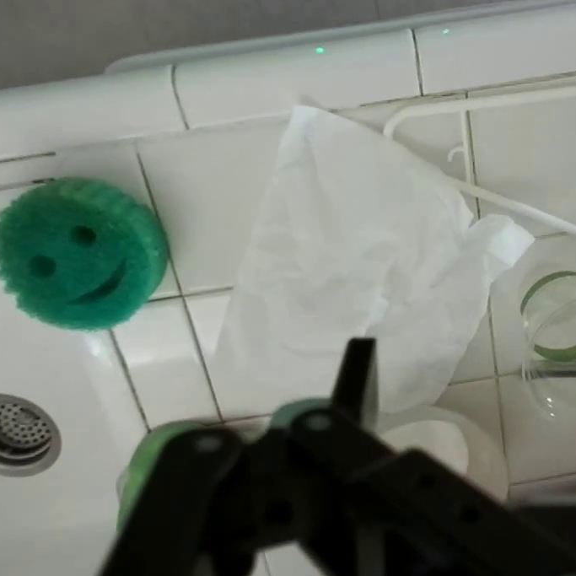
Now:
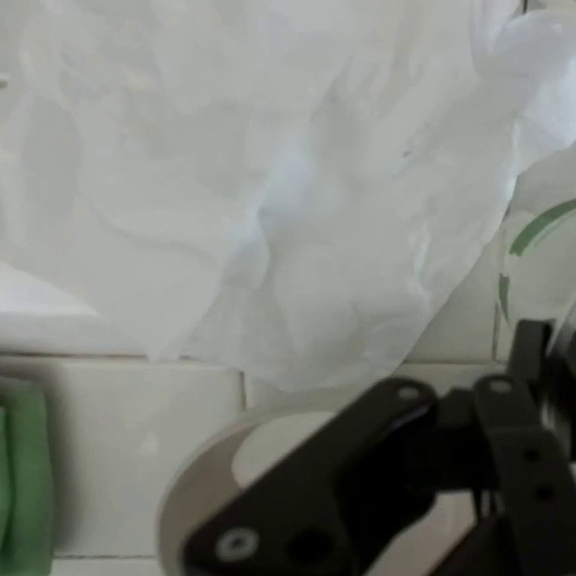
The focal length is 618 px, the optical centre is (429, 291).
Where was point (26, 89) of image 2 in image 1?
[241, 292]
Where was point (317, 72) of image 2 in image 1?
[380, 255]
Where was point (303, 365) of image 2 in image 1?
[394, 398]
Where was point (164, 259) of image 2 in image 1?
[317, 359]
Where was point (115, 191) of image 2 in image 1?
[289, 331]
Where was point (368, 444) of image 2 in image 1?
on the gripper
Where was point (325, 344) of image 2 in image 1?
[405, 385]
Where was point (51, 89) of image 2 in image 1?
[253, 290]
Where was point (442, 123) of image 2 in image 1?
[446, 264]
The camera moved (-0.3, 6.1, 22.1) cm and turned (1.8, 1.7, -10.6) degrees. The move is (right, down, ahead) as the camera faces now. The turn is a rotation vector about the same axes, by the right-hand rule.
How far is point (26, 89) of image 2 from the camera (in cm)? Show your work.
Match in image 1: (241, 292)
Lens distortion: small
Corrected for the turn = (241, 292) rotated by (-1.8, -1.7, 10.6) degrees = (222, 275)
Parallax in x = 222 - 26 = 196 px
Pixels from centre = 222 - 429 = -207 px
Depth = (focal length × move right - pixels from centre × move ahead) / parallax = (618 × (-0.3) - (-207) × 22.1) / 196 = (-185.4 - (-4574.7)) / 196 = 4389.3 / 196 = 22.4 cm
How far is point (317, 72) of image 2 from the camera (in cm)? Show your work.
Match in image 1: (380, 255)
Lens distortion: small
Corrected for the turn = (380, 255) rotated by (-1.8, -1.7, 10.6) degrees = (367, 264)
Parallax in y = 264 - 72 = 192 px
Pixels from centre = 264 - 291 = -27 px
Depth = (focal length × move down - pixels from centre × move ahead) / parallax = (618 × 6.1 - (-27) × 22.1) / 192 = (3769.8 - (-596.7)) / 192 = 4366.5 / 192 = 22.7 cm
